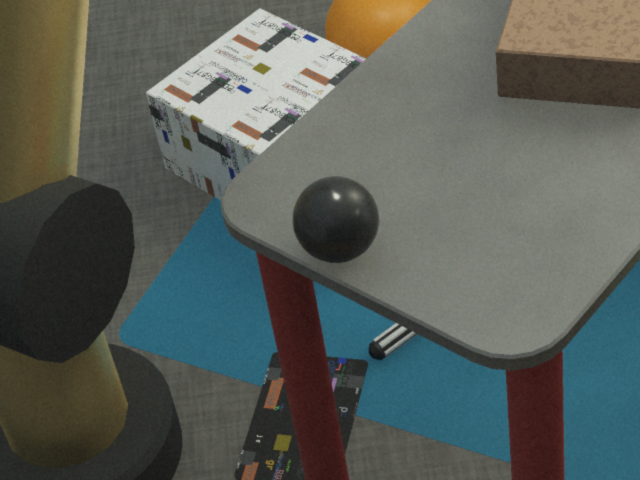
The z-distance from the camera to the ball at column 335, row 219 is 523 millimetres.
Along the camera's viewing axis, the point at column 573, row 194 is 555 millimetres out.
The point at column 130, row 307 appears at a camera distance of 875 millimetres.
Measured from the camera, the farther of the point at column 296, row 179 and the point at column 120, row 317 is the point at column 120, row 317.
